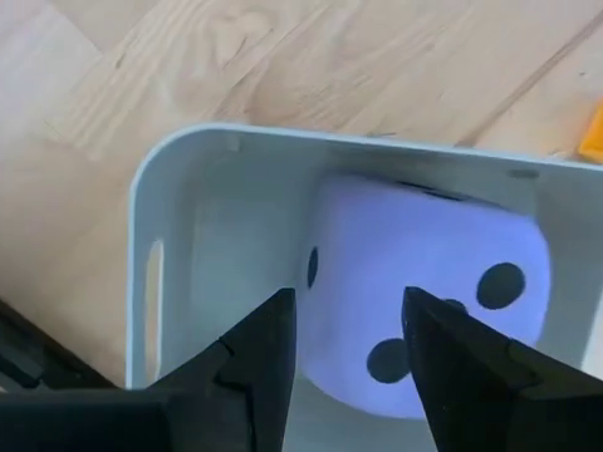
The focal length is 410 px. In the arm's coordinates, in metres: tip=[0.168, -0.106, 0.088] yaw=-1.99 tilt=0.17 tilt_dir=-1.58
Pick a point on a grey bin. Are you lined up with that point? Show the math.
Grey bin: pixel (192, 226)
Where the gripper would land: (329, 270)
Gap right in the picture ≈ -0.052 m
Gap up in the picture ≈ -0.004 m
Picture right, in the arm's axes = (cos(yaw), sin(yaw)) = (cos(-1.99), sin(-1.99)) = (-0.407, -0.913)
Picture up, in the arm's axes = (-sin(yaw), cos(yaw)) = (0.913, -0.407)
Move = gap right * picture right + gap up * picture up = -0.052 * (-0.407, -0.913) + (-0.004) * (0.913, -0.407) = (0.018, 0.049) m
New position = tip + move = (0.168, -0.106) + (0.018, 0.049) = (0.186, -0.057) m
Length of the move = sqrt(0.018^2 + 0.049^2) = 0.052 m
Lined up (within 0.02 m)? 0.052 >= 0.02, so no
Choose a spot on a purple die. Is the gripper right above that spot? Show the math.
Purple die: pixel (416, 250)
Where the gripper would land: (329, 270)
Gap right in the picture ≈ 0.026 m
Gap up in the picture ≈ 0.008 m
Picture right, in the arm's axes = (cos(yaw), sin(yaw)) = (cos(-1.99), sin(-1.99)) = (-0.407, -0.913)
Picture up, in the arm's axes = (-sin(yaw), cos(yaw)) = (0.913, -0.407)
Move = gap right * picture right + gap up * picture up = 0.026 * (-0.407, -0.913) + 0.008 * (0.913, -0.407) = (-0.003, -0.027) m
New position = tip + move = (0.168, -0.106) + (-0.003, -0.027) = (0.165, -0.133) m
Length of the move = sqrt((-0.003)^2 + (-0.027)^2) = 0.027 m
Lined up (within 0.02 m)? 0.027 >= 0.02, so no
